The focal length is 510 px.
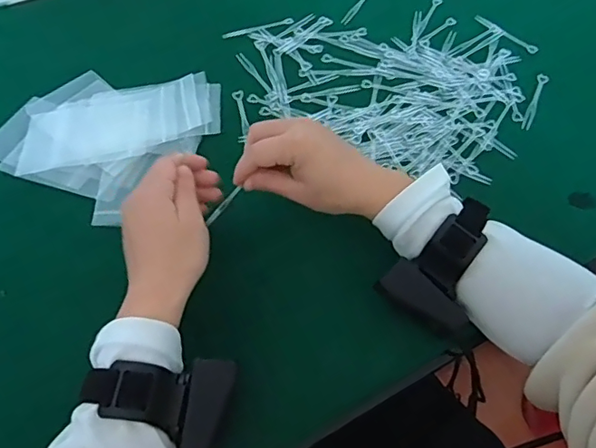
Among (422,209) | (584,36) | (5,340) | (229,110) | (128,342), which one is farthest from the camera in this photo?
(5,340)

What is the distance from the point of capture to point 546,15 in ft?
2.023

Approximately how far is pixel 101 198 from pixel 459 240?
31.9 centimetres

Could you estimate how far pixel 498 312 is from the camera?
0.376 metres

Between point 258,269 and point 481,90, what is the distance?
30.4 centimetres

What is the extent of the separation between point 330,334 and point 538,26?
47.6 centimetres

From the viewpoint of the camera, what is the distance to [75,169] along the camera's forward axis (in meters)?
0.492

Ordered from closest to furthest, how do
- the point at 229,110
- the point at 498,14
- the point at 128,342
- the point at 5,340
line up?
the point at 128,342 < the point at 229,110 < the point at 498,14 < the point at 5,340

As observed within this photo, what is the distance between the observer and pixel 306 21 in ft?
1.958

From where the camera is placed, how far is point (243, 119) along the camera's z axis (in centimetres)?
52.6

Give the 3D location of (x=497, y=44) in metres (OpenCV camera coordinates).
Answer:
(0.232, -0.207, 0.560)

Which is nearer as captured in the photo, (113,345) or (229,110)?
(113,345)

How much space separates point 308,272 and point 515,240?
21.9cm

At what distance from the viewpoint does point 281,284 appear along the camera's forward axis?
0.530m

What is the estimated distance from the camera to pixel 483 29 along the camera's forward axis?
58.2 centimetres

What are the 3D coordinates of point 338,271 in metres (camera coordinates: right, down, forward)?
(0.044, 0.049, 0.530)

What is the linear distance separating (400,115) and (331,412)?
30.5 centimetres

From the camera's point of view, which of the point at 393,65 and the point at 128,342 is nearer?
the point at 128,342

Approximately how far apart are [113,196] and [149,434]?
0.737 feet

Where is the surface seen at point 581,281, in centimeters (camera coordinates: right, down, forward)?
(21.4, 4.3, 36.6)

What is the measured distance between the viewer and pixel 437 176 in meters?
0.406

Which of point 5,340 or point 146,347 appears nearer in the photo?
point 146,347

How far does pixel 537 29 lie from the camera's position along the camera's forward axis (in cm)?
63.1
